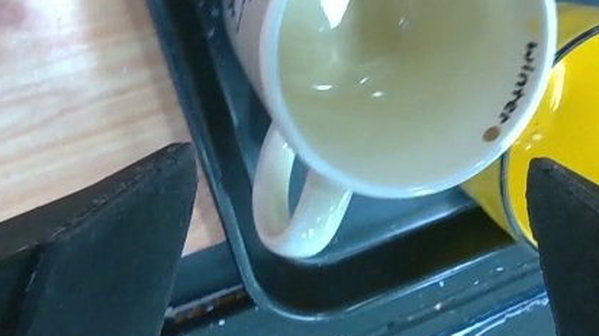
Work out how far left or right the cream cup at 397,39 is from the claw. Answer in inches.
0.5 inches right

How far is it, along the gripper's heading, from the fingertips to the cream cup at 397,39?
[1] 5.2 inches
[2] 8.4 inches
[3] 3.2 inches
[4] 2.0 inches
3

